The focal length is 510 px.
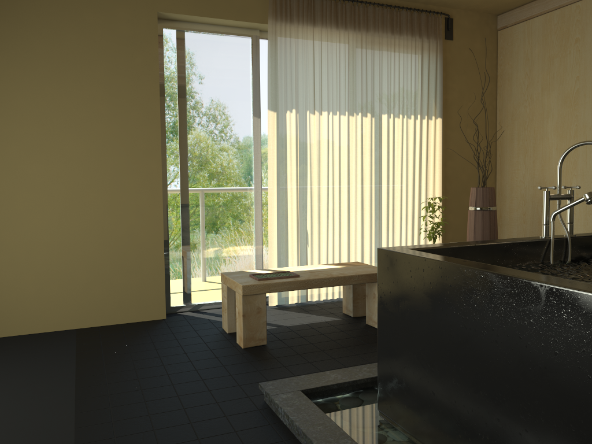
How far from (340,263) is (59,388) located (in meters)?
2.12

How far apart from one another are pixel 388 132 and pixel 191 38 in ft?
6.11

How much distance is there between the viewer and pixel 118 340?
3413mm

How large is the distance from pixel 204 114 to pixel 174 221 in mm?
903

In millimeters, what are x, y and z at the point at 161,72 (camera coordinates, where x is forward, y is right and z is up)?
(3992, -1051, 1103)

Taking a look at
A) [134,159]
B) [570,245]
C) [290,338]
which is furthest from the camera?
[134,159]

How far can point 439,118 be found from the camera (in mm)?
4808

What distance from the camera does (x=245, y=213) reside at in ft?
14.2

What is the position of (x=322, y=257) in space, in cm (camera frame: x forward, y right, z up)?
(439, 23, -37)

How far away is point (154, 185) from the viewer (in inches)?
152

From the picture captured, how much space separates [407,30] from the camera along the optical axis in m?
4.62

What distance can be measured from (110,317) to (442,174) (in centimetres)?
319

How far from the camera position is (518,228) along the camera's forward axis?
4919mm

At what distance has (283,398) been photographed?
7.43 feet

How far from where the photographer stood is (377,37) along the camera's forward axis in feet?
14.8

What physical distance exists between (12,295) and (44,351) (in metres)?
0.59

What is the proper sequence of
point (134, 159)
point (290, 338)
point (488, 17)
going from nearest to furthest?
point (290, 338), point (134, 159), point (488, 17)

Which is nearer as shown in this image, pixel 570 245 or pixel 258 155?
pixel 570 245

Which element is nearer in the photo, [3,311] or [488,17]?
[3,311]

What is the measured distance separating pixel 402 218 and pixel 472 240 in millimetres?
712

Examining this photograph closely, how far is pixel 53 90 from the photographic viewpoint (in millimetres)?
3564

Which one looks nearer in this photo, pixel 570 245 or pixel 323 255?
pixel 570 245

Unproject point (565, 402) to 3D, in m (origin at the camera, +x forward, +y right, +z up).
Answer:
(1.34, 0.70, -0.49)
